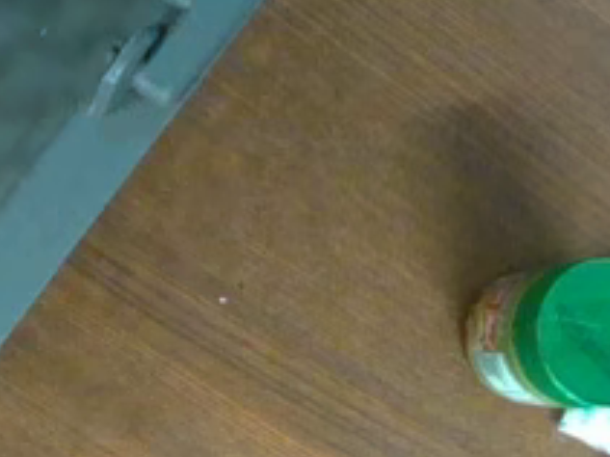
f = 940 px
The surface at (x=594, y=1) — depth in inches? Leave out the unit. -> 21.0
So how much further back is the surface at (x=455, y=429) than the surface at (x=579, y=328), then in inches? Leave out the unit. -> 2.7
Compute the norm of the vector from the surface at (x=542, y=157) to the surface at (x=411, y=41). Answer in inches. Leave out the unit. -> 3.6
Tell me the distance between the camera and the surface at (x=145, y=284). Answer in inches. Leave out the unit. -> 17.9
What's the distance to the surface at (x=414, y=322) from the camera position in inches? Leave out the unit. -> 19.0
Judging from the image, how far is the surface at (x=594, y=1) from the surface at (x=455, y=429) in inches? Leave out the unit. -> 9.6
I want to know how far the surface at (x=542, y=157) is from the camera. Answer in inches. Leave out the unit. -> 20.2
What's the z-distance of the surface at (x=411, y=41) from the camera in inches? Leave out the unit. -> 19.9
